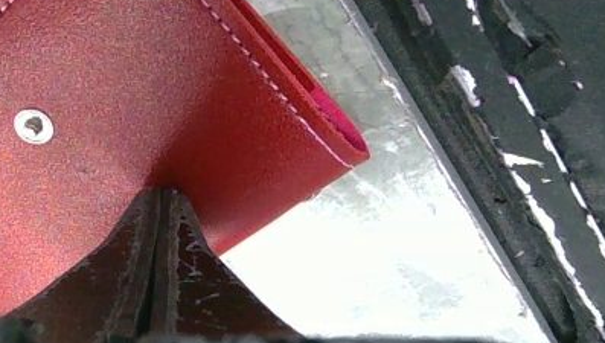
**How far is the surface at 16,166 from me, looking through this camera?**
Maybe 0.141 metres.

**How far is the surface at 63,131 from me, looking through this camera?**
Maybe 0.137 metres.

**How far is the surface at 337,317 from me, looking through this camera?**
Maybe 0.174 metres.

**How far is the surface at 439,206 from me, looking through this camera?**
Maybe 0.158 metres.

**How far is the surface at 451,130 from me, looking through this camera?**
Maybe 0.151 metres.

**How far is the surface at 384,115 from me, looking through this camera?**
Maybe 0.149 metres.

